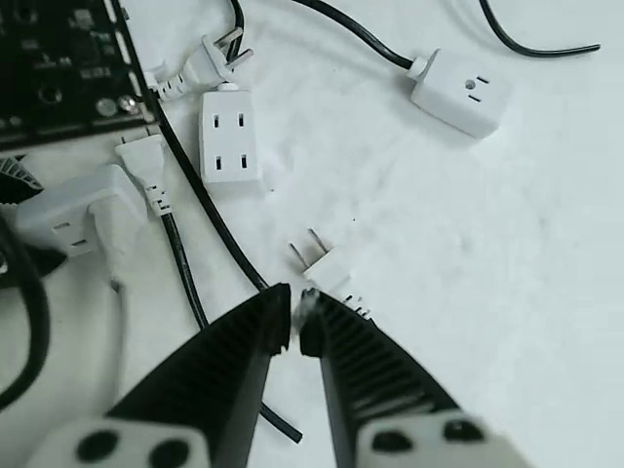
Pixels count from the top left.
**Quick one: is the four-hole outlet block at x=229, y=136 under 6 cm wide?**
yes

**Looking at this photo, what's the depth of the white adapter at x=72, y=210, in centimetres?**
17.6 cm

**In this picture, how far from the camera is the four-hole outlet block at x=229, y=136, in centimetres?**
21.4 cm

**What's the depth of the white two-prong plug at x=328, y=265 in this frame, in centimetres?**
21.7 cm

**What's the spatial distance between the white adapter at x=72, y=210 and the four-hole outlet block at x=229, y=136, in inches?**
3.0 in

